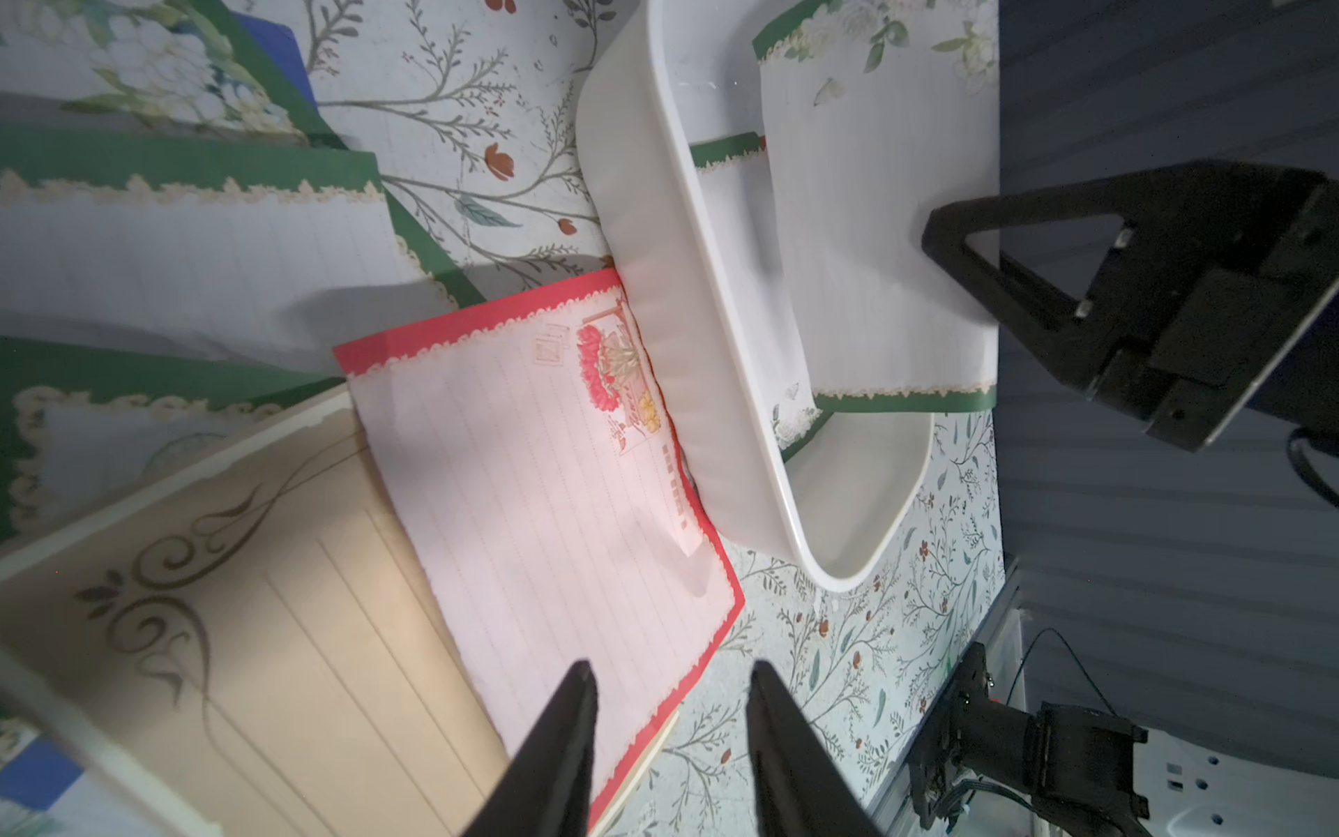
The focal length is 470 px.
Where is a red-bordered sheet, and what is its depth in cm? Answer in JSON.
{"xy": [560, 530], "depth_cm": 16.6}
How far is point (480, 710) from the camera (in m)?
0.147
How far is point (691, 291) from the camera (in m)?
0.159
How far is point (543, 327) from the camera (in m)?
0.166
